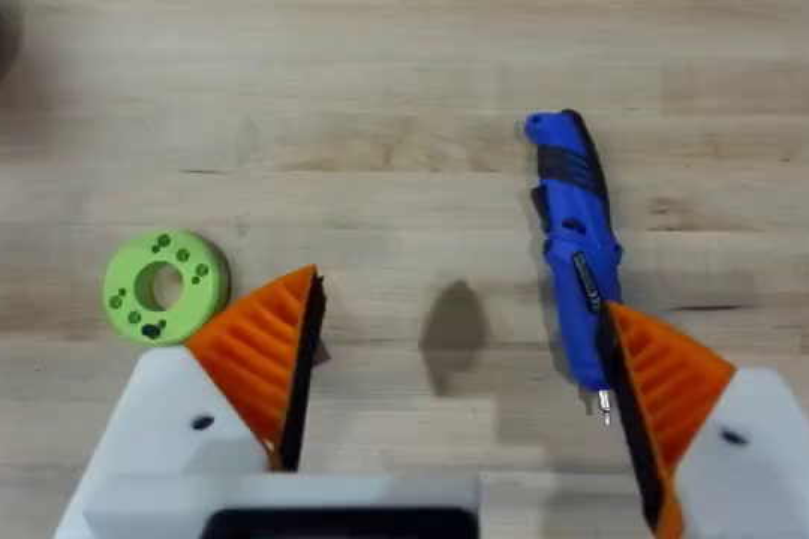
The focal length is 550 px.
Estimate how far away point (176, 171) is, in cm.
43.9
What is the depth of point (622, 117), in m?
0.43
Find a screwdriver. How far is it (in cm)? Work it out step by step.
Pixel: (574, 241)
Opposite edges: (546, 260), (619, 245)
Size in the image = sqrt((619 - 546)^2 + (260 - 245)^2) = 75 px
Physical size: about 5.4 cm
Distance from the camera = focal length * physical size / size in the image = 550 * 5.4 / 75 = 39.6 cm
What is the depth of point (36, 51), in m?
0.45
